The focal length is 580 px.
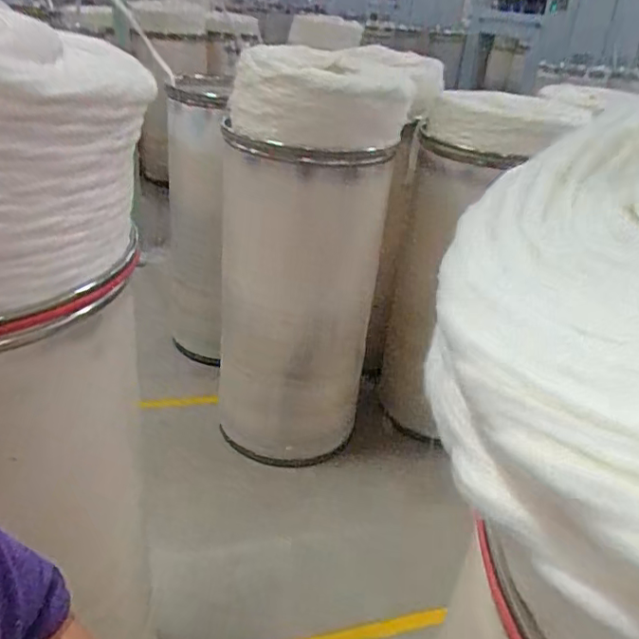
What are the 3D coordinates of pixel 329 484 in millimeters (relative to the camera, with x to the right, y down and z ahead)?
(34, 567, 1994)

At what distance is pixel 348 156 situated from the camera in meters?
1.461

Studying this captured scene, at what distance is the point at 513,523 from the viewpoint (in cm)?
24.4

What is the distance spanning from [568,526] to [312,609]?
1.604 m

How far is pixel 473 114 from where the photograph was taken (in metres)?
1.695

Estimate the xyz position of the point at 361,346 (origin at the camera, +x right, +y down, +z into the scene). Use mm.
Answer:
(126, 80, 1732)

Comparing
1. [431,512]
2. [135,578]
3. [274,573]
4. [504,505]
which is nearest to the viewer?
[504,505]

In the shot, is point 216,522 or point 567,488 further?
point 216,522

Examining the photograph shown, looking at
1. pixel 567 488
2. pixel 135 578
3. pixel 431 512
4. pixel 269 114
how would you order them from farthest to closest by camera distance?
pixel 431 512 > pixel 269 114 > pixel 135 578 > pixel 567 488

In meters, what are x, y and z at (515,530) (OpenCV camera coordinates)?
(0.082, 0.088, 0.243)

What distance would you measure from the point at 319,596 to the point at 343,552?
0.172m

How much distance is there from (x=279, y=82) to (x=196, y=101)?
668mm

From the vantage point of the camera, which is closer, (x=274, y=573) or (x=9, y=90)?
(x=9, y=90)

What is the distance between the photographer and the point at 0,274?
24.20 inches

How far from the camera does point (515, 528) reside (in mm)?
242

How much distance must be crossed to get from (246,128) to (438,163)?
1.814 feet

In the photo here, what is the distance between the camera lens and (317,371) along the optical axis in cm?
184.1

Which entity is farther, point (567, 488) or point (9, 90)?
point (9, 90)

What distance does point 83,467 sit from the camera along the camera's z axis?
3.296 ft

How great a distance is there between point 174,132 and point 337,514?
1.407 metres

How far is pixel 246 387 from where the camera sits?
1.972m

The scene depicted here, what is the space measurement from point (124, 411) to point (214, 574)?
837 millimetres

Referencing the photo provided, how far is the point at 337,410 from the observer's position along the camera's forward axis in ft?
6.037
